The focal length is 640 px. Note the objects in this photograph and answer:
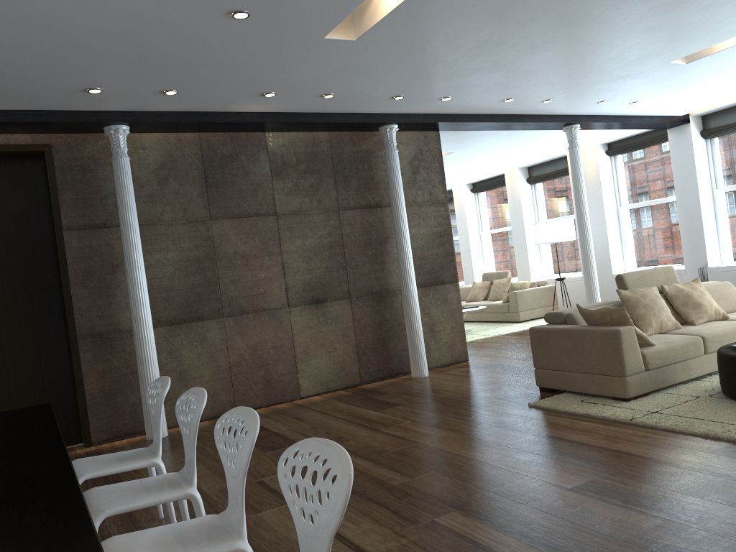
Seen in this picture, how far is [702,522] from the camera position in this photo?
2.77m

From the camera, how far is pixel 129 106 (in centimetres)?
565

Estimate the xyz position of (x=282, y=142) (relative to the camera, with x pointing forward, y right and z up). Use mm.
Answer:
(6941, -928, 1452)

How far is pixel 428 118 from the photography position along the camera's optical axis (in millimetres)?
7366

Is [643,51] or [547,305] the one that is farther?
[547,305]

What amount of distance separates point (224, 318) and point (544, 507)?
164 inches

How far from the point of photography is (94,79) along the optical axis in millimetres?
4866

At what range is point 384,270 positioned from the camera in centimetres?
747

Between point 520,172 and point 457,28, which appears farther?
point 520,172

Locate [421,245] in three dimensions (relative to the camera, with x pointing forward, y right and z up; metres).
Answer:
(7.73, 0.65, 0.37)

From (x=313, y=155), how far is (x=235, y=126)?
101 cm

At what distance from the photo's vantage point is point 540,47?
550 centimetres

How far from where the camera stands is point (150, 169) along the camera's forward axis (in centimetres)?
626

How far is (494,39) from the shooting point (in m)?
5.13

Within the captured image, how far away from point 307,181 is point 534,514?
478 cm

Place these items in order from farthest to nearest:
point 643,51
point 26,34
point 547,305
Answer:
1. point 547,305
2. point 643,51
3. point 26,34

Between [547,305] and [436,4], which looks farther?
[547,305]

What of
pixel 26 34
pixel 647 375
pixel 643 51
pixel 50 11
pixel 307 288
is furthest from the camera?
pixel 307 288

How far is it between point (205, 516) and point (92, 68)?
141 inches

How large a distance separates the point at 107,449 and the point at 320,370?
2.30 metres

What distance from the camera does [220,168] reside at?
21.6 ft

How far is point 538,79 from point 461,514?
4775mm

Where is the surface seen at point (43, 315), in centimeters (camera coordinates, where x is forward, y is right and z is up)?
(594, -303, -37)
